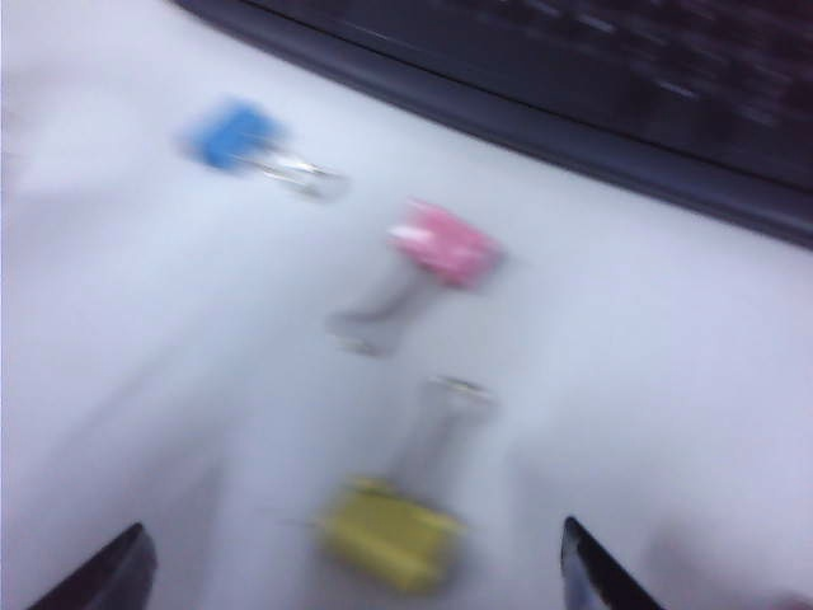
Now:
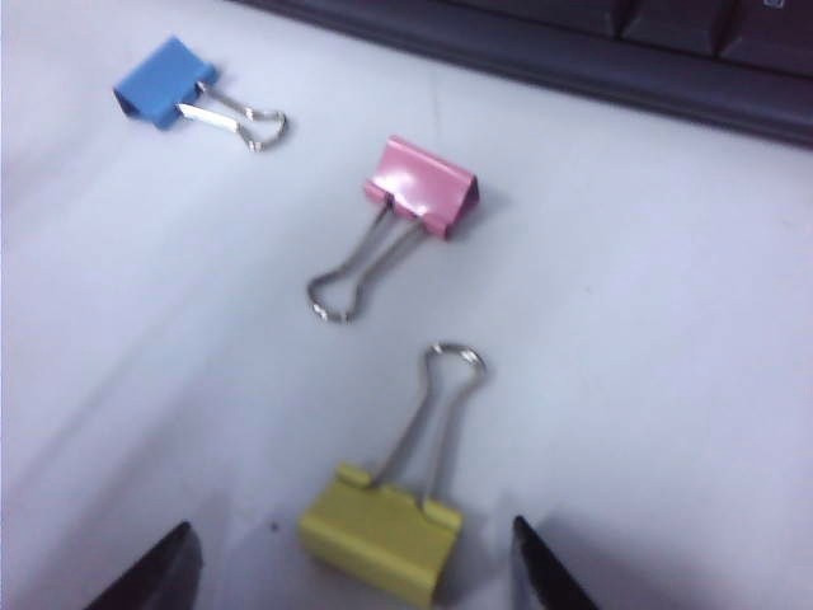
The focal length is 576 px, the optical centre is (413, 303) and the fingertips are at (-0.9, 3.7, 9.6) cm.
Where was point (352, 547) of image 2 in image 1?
[363, 543]
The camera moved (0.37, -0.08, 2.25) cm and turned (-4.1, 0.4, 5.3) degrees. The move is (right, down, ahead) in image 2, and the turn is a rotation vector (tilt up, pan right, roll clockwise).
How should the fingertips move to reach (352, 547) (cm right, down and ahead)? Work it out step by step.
In image 1: (363, 543)
Lens distortion: small
Without the rotation = (363, 543) rotated by (4.1, -0.4, -5.3) degrees = (380, 500)
Disparity in y = 500 - 547 = -47 px
Pixels from centre = 500 - 303 = 197 px
Depth = (focal length · move down - pixels from centre · move ahead) / disparity = (576 · (-0.08) - 197 · 2.25) / (-47) = (-46.08 - 443.25) / (-47) = -489.33 / (-47) = 10.4 cm
Right of the camera = (x - centre x) · depth / focal length = (352 - 413) · 10.4 / 576 = -1.1 cm
Down from the camera = (y - centre y) · depth / focal length = (547 - 303) · 10.4 / 576 = 4.4 cm
Offset = (right, down, depth) - fingertips = (-1.1, 4.4, 10.4) - (-0.9, 3.7, 9.6) = (-0.2, 0.7, 0.8) cm
Is that point where the fingertips would close? yes
